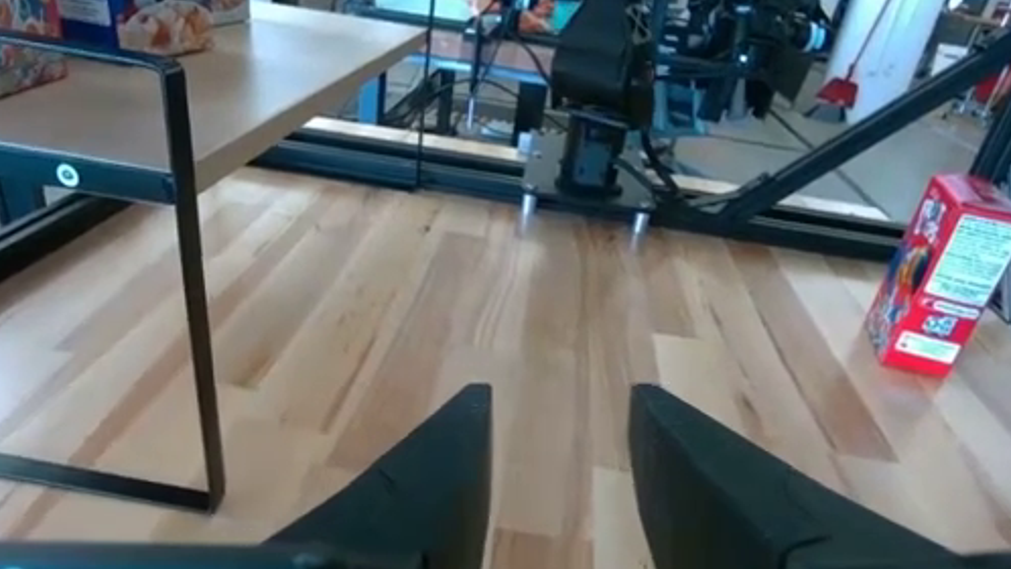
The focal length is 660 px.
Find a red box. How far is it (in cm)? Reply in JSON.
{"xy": [967, 228], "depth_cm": 40.6}
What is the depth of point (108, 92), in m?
0.270
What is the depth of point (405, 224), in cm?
56.2
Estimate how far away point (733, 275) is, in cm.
56.4
